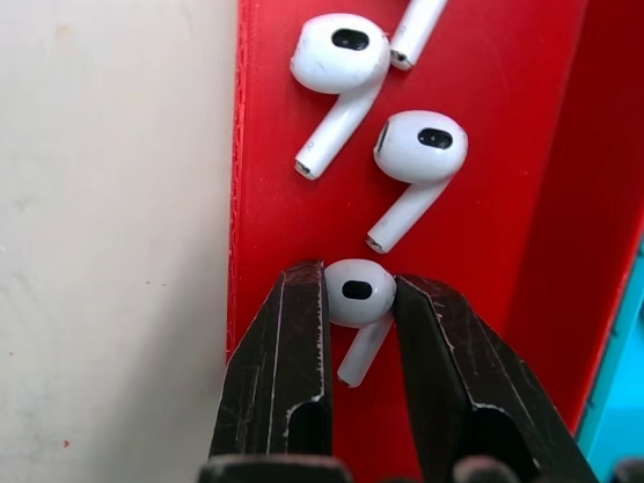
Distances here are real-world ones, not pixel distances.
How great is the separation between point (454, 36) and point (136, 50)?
0.065m

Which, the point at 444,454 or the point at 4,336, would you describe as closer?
the point at 444,454

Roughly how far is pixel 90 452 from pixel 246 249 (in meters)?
0.070

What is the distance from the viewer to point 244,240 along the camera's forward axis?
4.05 inches

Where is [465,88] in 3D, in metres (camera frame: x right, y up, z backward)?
(0.031, 0.033, -0.098)

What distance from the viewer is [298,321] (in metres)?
0.073

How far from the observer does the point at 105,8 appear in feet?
0.296

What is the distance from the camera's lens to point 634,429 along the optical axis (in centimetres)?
12.2

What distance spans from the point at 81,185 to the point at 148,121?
0.021 m

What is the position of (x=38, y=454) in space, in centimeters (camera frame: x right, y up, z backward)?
(-7.3, -5.5, -11.7)

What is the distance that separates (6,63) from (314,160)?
0.209 feet

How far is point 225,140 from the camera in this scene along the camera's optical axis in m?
0.099

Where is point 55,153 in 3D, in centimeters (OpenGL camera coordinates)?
(-5.6, 1.9, -9.7)

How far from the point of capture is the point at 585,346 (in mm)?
89

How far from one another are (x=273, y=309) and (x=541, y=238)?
0.219ft

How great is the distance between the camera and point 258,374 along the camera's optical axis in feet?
0.210

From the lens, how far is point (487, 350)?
70 millimetres

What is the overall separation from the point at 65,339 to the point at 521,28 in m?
0.124

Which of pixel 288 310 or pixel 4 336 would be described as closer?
pixel 288 310

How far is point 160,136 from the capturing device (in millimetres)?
98
